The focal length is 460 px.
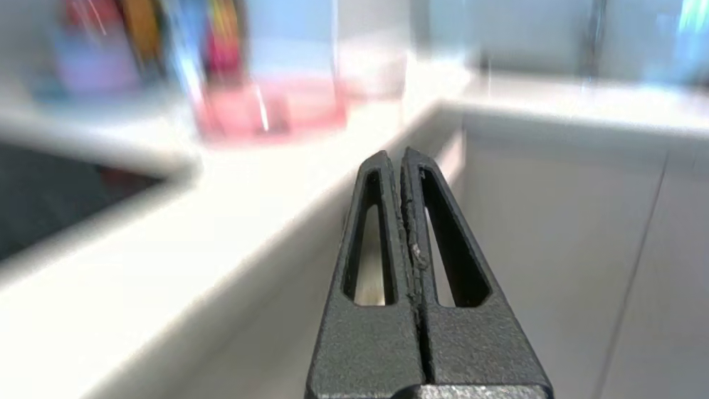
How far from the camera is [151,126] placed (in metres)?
0.54

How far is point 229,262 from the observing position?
0.29m

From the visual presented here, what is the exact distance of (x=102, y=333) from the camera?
0.24 metres

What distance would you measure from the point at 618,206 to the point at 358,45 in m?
0.54

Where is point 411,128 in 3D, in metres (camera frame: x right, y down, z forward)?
(0.075, -0.095, 0.617)

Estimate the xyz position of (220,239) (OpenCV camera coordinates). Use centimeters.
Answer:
(-9.2, 2.7, 31.5)

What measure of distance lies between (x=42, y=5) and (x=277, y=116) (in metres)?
0.53

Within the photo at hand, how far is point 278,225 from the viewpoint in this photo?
1.122ft

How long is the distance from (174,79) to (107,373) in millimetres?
660

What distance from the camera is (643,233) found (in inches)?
30.23

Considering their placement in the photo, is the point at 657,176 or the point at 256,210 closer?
the point at 256,210

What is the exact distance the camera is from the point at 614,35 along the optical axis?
3.814 ft

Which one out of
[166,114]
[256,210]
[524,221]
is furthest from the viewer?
[524,221]

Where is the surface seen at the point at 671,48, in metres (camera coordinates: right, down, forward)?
(0.778, -0.371, 1.124)

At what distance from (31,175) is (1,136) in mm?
136

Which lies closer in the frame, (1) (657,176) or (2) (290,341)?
(2) (290,341)

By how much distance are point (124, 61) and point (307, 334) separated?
50.9 cm

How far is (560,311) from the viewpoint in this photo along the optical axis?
89.0 centimetres

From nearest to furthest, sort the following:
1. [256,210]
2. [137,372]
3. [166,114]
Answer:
[137,372] < [256,210] < [166,114]

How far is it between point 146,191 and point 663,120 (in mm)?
695

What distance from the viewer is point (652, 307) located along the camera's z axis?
2.678 ft

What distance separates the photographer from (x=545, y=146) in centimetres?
77.1

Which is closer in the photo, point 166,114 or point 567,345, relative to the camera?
point 166,114
